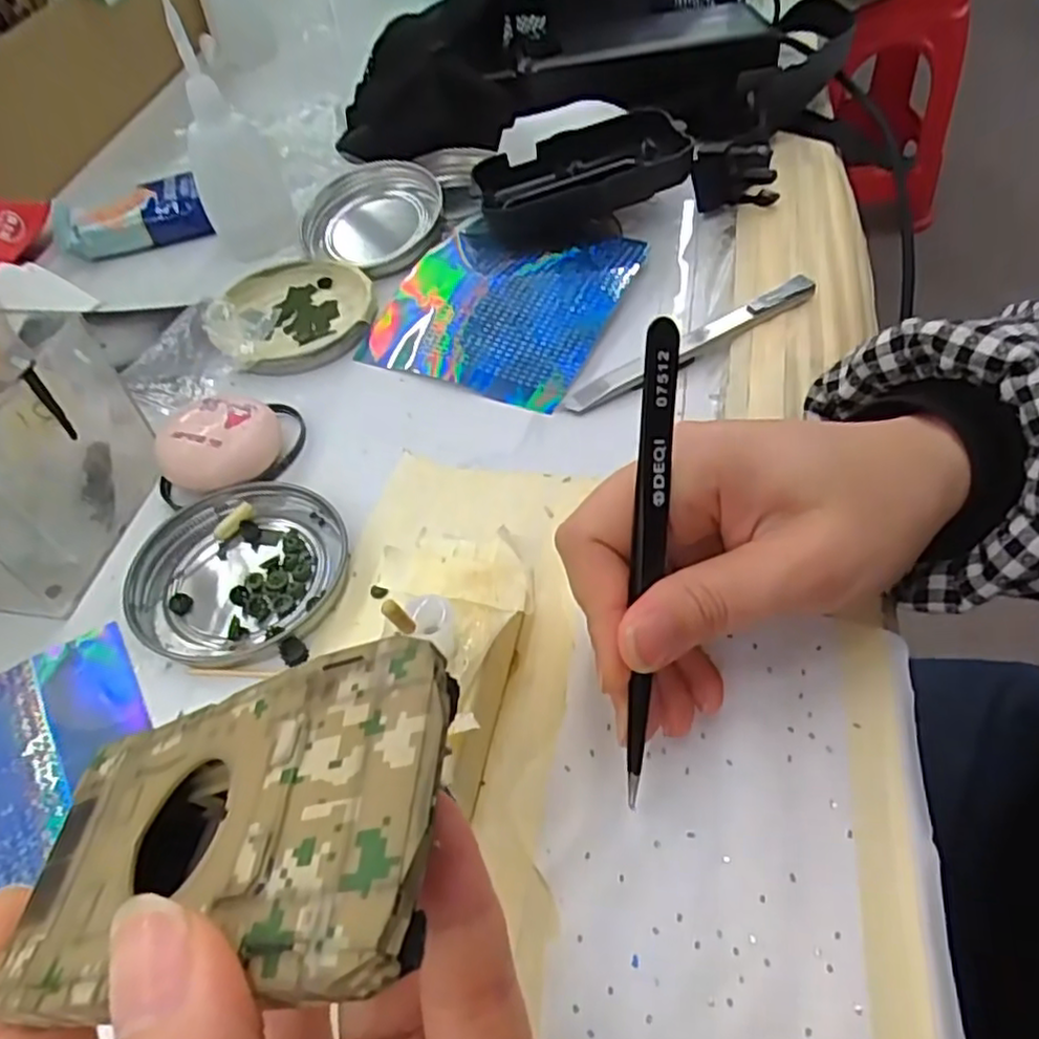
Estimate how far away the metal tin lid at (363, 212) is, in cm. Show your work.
Edge pixels: (302, 219), (441, 219)
True size across the line of sight ≈ 7.5 cm
Apparent size = 441 - 302 = 139 px
Focal length ≈ 720 px
Depth = focal length * true size / apparent size = 720 * 7.5 / 139 = 38.8 cm
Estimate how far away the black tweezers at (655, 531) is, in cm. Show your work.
Edge pixels: (666, 316), (631, 808)
True size across the line of sight ≈ 13.5 cm
Apparent size = sqrt((666 - 631)^2 + (808 - 316)^2) = 493 px
Depth = focal length * true size / apparent size = 720 * 13.5 / 493 = 19.7 cm
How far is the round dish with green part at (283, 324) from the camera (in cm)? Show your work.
Edge pixels: (210, 335), (373, 290)
True size across the line of sight ≈ 8.5 cm
Apparent size = sqrt((373 - 210)^2 + (335 - 290)^2) = 169 px
Depth = focal length * true size / apparent size = 720 * 8.5 / 169 = 36.2 cm
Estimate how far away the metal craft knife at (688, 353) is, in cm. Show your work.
Edge pixels: (566, 410), (813, 283)
True size across the line of sight ≈ 12.3 cm
Apparent size = sqrt((813 - 566)^2 + (410 - 283)^2) = 278 px
Depth = focal length * true size / apparent size = 720 * 12.3 / 278 = 31.9 cm
